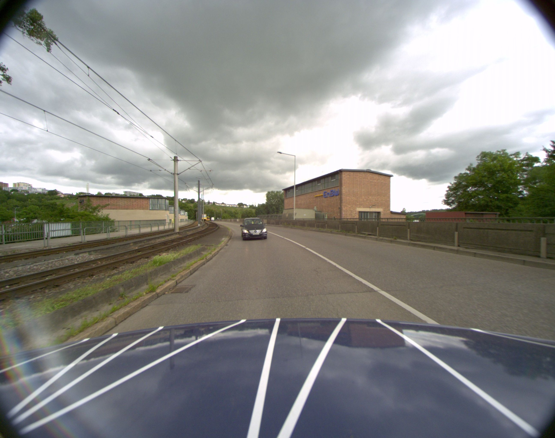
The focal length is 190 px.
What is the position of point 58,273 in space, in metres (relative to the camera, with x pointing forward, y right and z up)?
(5.77, -6.52, -1.55)

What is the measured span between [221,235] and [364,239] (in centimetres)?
1146

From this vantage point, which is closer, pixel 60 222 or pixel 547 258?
pixel 547 258

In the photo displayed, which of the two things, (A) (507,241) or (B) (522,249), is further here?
(A) (507,241)

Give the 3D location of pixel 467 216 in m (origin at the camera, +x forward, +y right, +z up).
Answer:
(21.07, 20.44, 0.53)

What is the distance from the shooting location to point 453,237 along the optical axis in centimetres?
723

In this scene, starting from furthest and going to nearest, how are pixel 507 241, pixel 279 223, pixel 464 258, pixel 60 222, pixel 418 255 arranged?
pixel 279 223, pixel 60 222, pixel 418 255, pixel 464 258, pixel 507 241

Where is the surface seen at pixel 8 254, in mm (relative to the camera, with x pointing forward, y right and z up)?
(9341, -12923, -1601)

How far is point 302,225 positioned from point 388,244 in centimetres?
1313

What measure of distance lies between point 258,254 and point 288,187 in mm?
40440

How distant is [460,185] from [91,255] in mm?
56060

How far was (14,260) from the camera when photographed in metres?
8.14

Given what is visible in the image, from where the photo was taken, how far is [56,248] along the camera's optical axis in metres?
11.2

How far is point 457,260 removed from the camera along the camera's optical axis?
650cm

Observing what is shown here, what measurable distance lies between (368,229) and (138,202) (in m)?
40.5

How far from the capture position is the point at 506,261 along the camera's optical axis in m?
5.52

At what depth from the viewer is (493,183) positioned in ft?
104

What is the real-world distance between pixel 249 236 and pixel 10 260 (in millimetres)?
10527

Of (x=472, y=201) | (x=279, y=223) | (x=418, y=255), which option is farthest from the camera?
(x=472, y=201)

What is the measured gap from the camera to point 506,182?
3102cm

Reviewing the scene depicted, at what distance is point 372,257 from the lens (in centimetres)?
751

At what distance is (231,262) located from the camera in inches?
304

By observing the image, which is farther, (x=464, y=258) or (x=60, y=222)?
(x=60, y=222)
